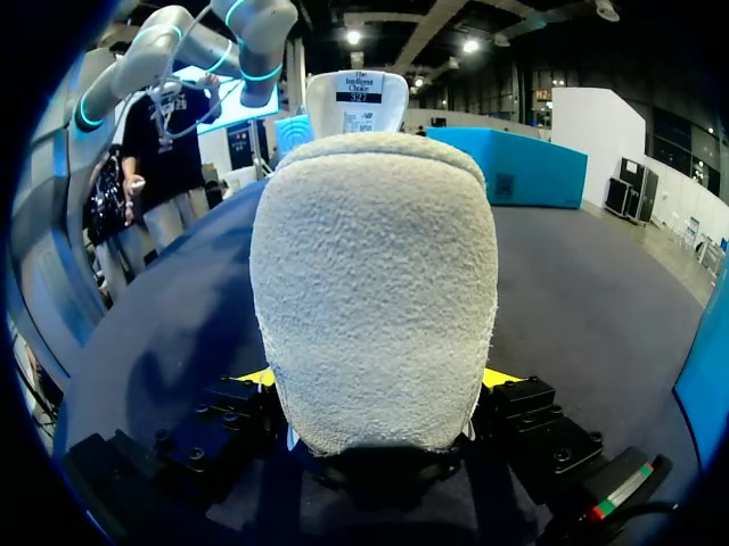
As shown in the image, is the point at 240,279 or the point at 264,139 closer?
the point at 240,279

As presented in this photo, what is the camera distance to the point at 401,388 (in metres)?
0.056

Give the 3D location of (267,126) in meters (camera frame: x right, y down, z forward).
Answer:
(-2.325, -3.146, 3.789)

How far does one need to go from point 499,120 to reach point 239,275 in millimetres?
7169

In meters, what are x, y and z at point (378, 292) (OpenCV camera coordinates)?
(0.000, 0.003, 0.052)

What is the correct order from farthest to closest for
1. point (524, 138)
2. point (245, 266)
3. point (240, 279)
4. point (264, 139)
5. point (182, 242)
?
point (264, 139) > point (182, 242) > point (524, 138) > point (245, 266) > point (240, 279)

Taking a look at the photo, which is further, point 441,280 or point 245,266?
point 245,266

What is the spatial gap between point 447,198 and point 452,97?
7.488 metres

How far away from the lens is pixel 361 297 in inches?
2.07

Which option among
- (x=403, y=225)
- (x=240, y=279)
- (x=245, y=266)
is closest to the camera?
(x=403, y=225)

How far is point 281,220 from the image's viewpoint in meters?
0.052

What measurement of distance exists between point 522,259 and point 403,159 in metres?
0.241

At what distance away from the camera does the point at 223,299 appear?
20.0 centimetres

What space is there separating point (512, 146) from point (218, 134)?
4959 millimetres

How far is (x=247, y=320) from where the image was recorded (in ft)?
0.581

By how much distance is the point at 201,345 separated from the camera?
0.151 m

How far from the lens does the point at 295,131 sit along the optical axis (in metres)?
2.567

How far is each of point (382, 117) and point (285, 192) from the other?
13.3 cm

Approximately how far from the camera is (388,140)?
5.1 centimetres

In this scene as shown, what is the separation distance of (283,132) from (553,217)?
3283 millimetres

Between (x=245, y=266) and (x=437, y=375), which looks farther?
(x=245, y=266)

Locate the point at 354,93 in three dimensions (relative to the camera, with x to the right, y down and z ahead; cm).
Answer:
(-1.8, -13.2, 13.2)

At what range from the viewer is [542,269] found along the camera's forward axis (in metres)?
0.218
